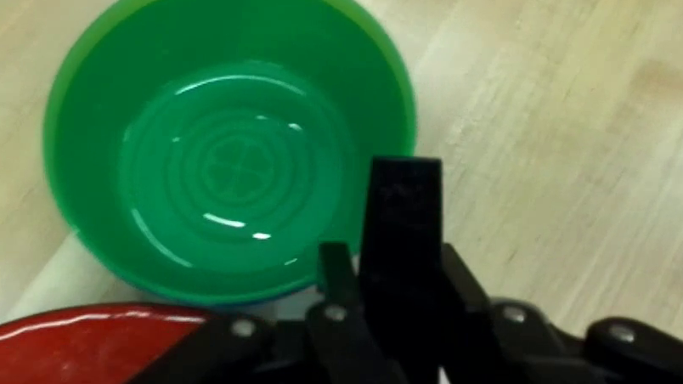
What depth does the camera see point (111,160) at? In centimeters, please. 23.3
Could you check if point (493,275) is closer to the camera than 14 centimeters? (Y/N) N.
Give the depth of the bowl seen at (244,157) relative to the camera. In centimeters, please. 24.6
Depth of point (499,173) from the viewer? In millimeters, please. 263
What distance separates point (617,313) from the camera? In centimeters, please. 24.3
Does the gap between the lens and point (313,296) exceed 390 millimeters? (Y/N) N.
